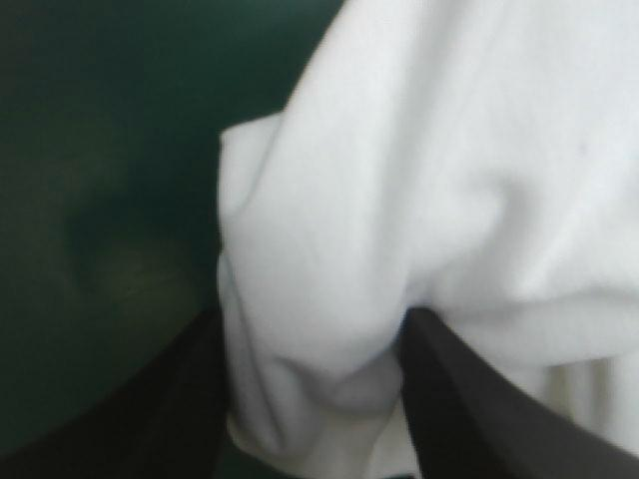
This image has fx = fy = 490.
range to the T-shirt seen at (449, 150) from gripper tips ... 0.055 m.
